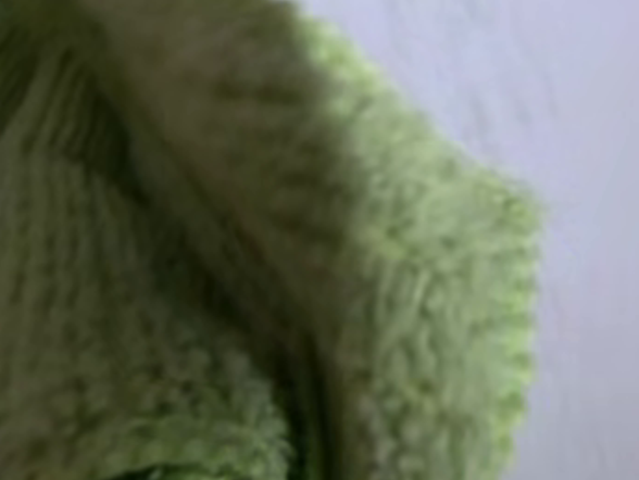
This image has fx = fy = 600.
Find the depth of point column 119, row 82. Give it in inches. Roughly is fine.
4
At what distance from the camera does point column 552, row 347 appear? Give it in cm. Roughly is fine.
45
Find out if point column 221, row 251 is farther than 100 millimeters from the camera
No
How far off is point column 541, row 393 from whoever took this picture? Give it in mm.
493
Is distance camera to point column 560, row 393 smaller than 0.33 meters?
No
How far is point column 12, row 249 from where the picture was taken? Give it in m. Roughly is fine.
0.08
